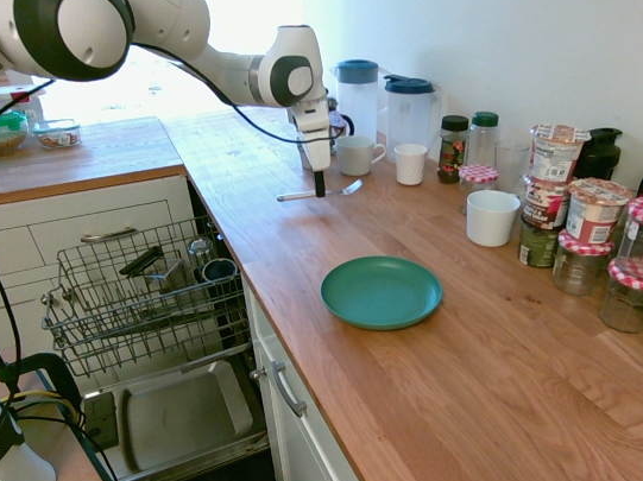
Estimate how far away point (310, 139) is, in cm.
88.3
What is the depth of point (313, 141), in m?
0.884
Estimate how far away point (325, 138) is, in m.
0.887
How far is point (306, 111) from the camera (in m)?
0.892
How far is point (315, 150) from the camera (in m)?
0.891
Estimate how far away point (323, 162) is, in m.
0.905
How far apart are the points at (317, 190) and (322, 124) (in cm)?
18.7
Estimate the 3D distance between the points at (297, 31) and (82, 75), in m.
0.456
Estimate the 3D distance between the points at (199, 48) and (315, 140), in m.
0.290
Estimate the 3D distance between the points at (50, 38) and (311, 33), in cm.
51.1
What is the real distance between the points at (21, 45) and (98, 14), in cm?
7.9
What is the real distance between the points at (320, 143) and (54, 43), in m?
0.501
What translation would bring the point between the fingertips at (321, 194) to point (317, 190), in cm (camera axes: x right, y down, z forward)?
-0.6, -0.5, -1.9
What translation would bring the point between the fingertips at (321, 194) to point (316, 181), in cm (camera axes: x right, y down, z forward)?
-0.7, -2.3, -3.8
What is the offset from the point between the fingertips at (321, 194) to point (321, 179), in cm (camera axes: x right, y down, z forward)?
0.4, -2.5, -3.7
